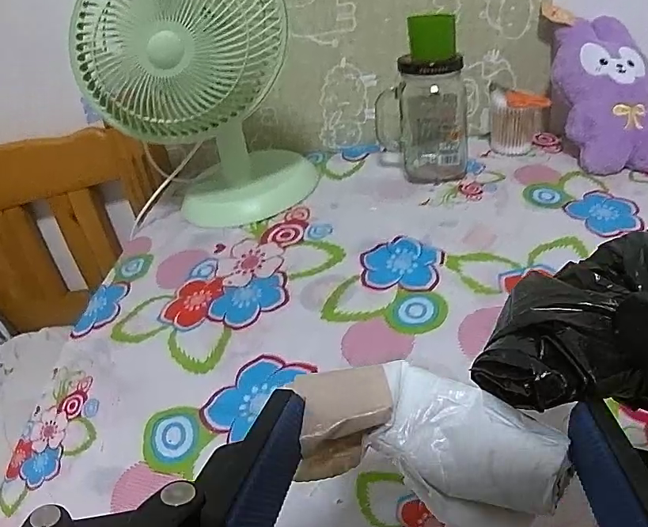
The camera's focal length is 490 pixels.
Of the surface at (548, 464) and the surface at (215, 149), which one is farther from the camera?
It would be the surface at (215, 149).
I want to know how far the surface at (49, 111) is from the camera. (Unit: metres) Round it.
Looks like 0.65 m.
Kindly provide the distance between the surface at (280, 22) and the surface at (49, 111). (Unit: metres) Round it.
roughly 0.46 m
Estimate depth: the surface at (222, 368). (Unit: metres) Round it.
Estimated at 0.36 m.
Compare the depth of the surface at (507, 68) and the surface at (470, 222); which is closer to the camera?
The surface at (470, 222) is nearer the lens.
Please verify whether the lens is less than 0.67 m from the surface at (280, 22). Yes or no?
Yes
